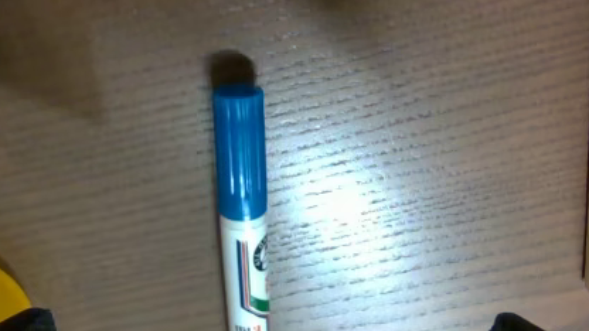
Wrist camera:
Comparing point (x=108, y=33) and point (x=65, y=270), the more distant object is point (x=65, y=270).
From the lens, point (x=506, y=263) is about 17.8 centimetres away.
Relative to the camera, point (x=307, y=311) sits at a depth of 17.7 centimetres.
